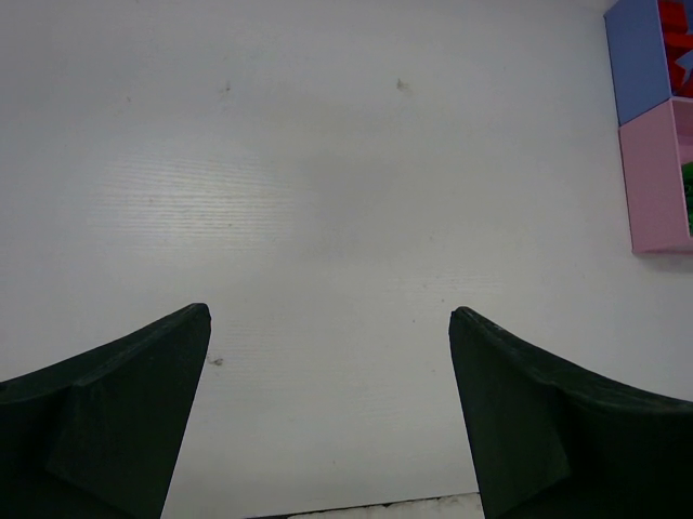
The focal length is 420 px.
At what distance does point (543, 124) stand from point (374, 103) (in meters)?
0.214

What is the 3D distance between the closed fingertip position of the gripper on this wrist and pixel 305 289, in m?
0.268

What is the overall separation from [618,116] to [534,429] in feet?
1.962

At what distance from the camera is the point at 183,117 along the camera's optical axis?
0.418m

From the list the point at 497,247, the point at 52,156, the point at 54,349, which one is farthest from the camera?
the point at 497,247

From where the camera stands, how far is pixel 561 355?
1.523ft

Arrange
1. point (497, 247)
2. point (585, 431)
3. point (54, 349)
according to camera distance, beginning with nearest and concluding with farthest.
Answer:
point (585, 431) < point (54, 349) < point (497, 247)

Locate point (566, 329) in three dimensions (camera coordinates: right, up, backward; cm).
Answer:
(25.2, -7.1, -47.1)

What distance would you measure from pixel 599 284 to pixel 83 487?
1.772 feet

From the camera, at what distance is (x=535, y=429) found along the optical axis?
0.082m

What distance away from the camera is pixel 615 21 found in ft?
1.783

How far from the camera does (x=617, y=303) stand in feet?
1.613

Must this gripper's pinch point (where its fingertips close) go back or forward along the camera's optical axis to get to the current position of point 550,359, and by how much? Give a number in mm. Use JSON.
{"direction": "back", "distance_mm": 55}

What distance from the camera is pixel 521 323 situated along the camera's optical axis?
460 mm

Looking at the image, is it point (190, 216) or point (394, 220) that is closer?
point (190, 216)

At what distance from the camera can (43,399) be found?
2.72 inches

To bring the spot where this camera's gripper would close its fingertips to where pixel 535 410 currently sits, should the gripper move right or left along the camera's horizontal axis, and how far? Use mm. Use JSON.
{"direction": "right", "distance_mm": 43}

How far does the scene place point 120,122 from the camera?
404 millimetres

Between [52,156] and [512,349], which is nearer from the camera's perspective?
[512,349]

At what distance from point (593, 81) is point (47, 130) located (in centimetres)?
62.9

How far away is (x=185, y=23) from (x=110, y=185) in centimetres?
19.0

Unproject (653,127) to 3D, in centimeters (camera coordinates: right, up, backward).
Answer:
(36.1, 16.2, -48.5)

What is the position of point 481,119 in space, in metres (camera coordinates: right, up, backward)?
(0.163, 0.172, -0.494)

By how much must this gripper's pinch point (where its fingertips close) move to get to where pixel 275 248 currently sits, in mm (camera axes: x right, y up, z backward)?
(-60, 35, -266)

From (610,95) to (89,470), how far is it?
0.662 meters

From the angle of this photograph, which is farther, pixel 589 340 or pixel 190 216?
pixel 589 340

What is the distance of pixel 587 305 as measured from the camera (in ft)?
1.581
